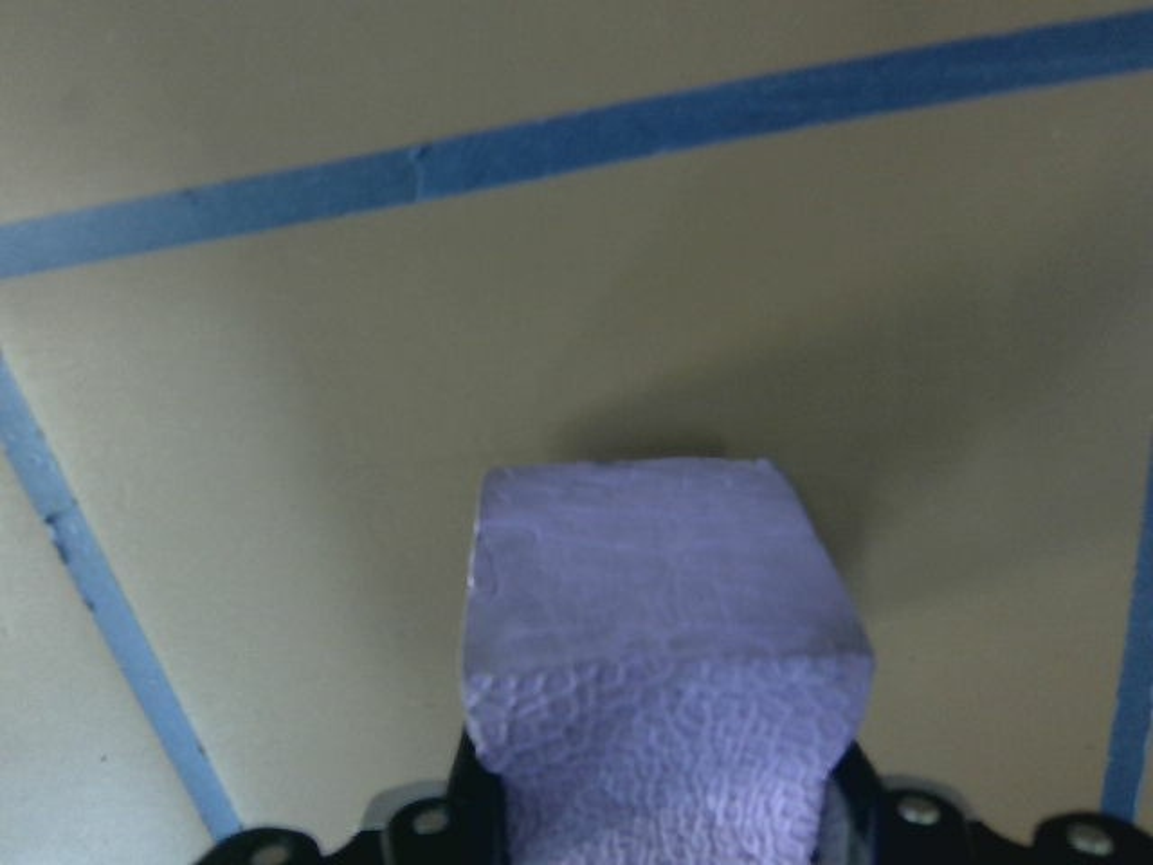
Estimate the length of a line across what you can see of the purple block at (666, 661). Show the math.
Real span ≈ 5.6 cm
Edge pixels: (462, 661), (872, 661)
Apparent span = 872 - 462 = 410 px
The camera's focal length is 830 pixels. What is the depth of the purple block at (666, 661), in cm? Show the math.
Distance from the camera = focal length × real span / apparent span = 830 × 5.6 / 410 = 11.3 cm
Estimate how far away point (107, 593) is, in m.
0.196
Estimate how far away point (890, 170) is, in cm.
15.2
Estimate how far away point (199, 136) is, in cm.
15.0
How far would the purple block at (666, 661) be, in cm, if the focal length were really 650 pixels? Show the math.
Distance from the camera = focal length × real span / apparent span = 650 × 5.6 / 410 = 8.9 cm
